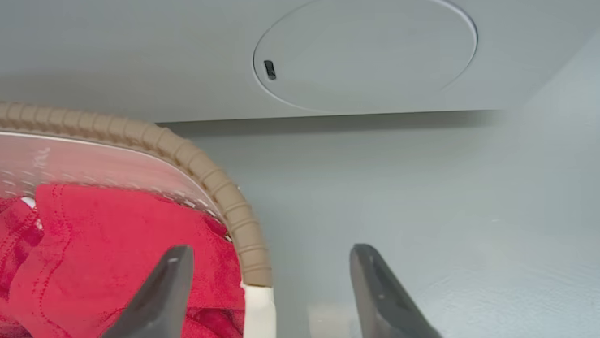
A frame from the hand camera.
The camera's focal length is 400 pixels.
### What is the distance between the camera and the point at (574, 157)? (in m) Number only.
0.258

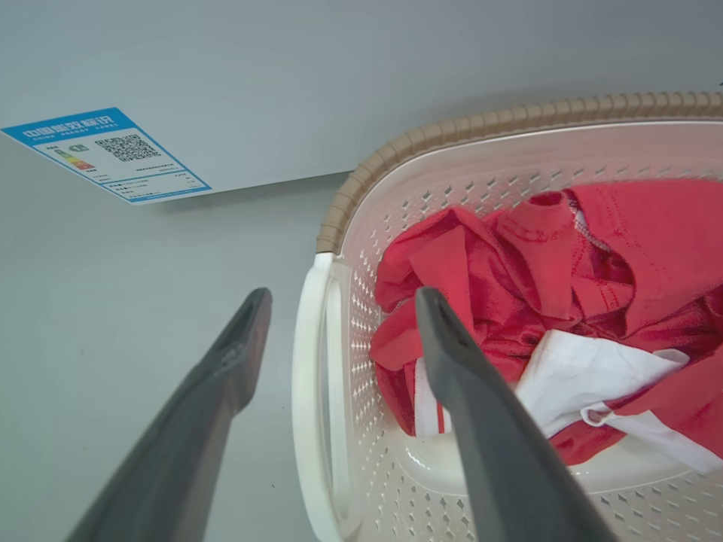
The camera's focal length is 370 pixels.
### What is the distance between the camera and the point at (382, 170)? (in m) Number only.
0.168

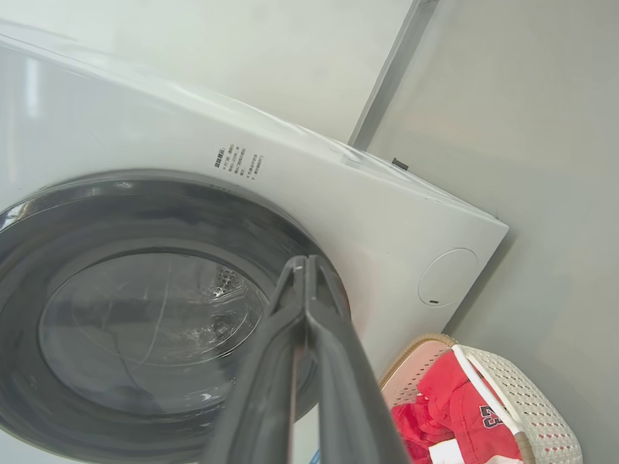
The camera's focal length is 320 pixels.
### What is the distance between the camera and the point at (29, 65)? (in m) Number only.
0.299

